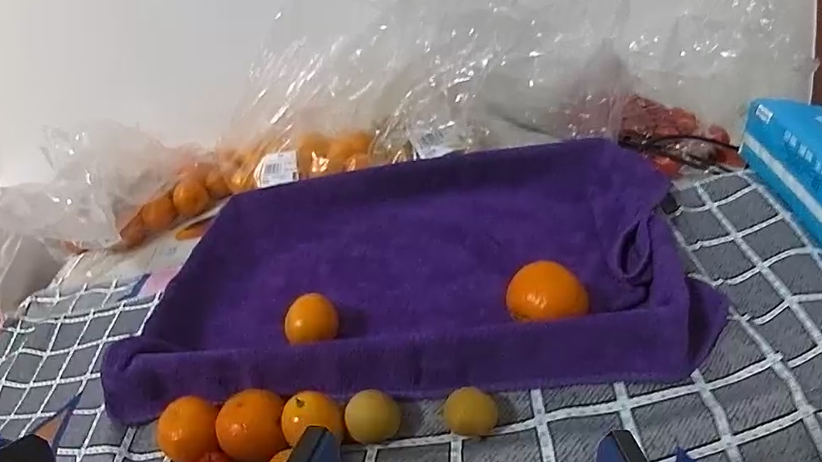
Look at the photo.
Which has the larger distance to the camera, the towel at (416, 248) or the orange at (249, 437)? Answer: towel
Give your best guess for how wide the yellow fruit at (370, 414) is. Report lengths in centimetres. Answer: 2.8
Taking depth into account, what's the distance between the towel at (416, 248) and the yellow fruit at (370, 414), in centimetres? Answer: 15.7
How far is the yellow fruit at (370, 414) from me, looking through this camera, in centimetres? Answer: 24.0
